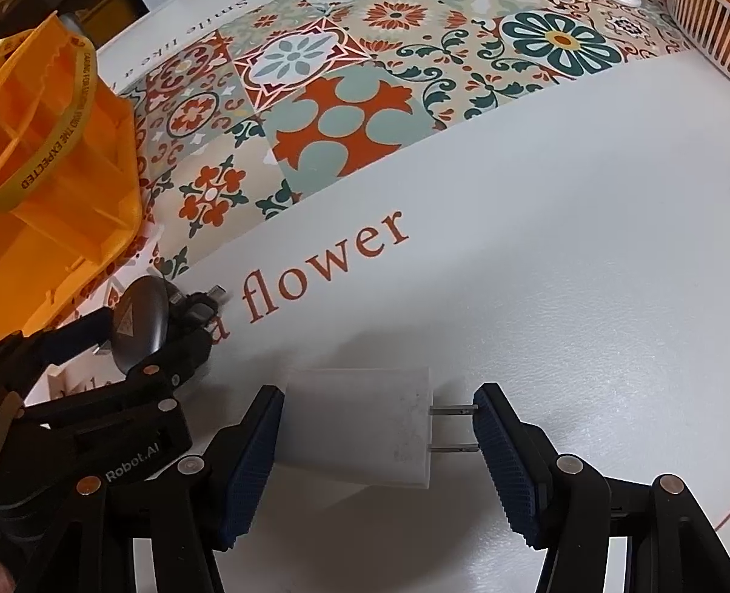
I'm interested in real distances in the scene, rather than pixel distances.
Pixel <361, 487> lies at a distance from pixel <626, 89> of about 0.292 m.
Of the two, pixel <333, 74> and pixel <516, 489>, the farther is pixel <333, 74>.
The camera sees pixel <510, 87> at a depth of 0.197 m.
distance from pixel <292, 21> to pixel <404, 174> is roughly 0.229 m
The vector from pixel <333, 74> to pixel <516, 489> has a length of 0.260 m.
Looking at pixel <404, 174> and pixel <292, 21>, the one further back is pixel <292, 21>.
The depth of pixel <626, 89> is 0.182 m.
